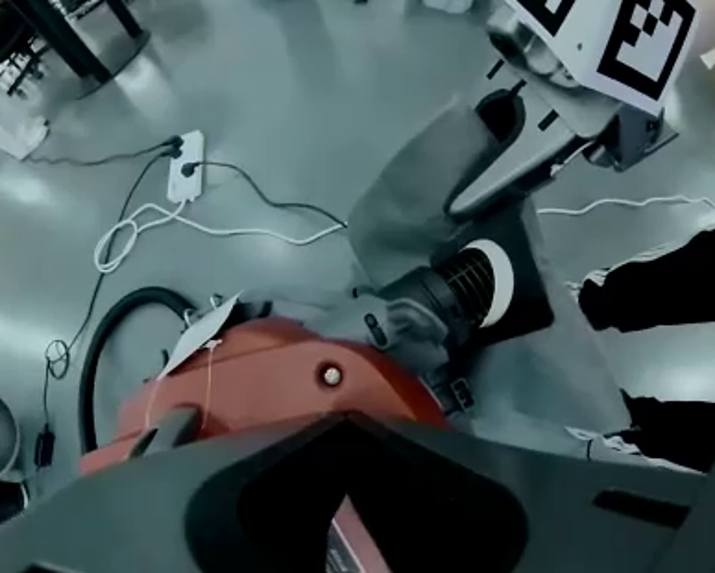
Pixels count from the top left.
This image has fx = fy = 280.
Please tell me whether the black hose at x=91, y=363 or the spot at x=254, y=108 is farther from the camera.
the spot at x=254, y=108

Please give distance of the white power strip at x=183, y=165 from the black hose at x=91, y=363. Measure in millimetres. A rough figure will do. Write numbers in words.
five hundred forty-nine millimetres

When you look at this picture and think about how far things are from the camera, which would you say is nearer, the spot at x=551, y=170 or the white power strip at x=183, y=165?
the spot at x=551, y=170

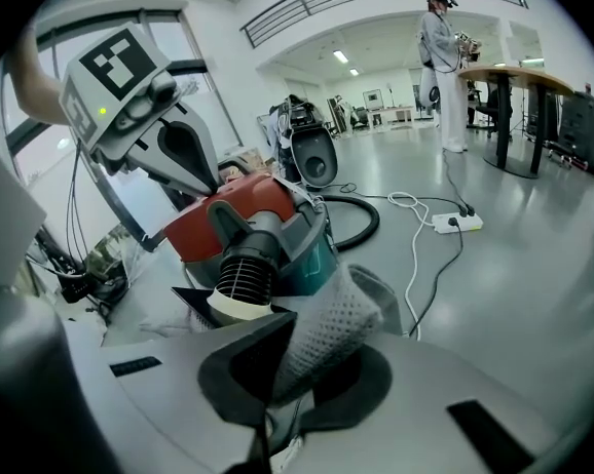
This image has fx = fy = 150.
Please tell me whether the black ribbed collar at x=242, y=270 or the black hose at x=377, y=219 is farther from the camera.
the black hose

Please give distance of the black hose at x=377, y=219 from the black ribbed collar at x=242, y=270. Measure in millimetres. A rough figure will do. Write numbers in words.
six hundred fifty-one millimetres

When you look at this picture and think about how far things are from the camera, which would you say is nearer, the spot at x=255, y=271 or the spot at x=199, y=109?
the spot at x=255, y=271

